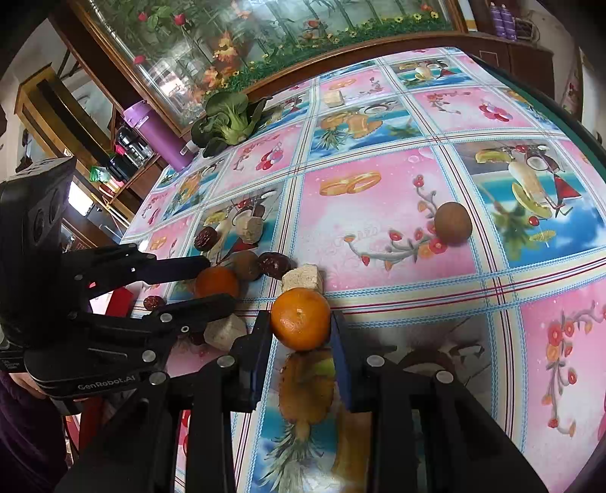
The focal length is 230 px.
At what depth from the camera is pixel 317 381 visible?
0.374 ft

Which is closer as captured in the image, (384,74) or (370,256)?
(370,256)

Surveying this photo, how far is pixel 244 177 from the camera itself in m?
0.285

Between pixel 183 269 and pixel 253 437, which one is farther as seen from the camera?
pixel 183 269

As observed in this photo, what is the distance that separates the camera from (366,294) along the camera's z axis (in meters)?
0.131

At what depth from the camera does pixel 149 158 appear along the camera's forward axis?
1.326 metres

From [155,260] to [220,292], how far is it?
58mm

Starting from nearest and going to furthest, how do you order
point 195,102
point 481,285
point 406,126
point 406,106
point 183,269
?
point 481,285, point 183,269, point 406,126, point 406,106, point 195,102

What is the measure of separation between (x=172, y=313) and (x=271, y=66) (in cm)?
133.6

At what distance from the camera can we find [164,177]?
1.693 ft

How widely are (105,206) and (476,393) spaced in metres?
2.431

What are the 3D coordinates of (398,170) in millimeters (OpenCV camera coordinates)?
(81, -71, 172)

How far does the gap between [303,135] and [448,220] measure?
23.4 cm

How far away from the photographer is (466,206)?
0.416 feet

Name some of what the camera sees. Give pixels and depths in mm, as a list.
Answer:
- tablecloth [379,235]: 149 mm
- orange [217,281]: 156 mm
- purple bottle [159,133]: 418 mm

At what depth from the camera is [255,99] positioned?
1035 millimetres

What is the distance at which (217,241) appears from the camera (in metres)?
0.232

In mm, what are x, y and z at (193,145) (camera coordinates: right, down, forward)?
(-285, -295, 525)
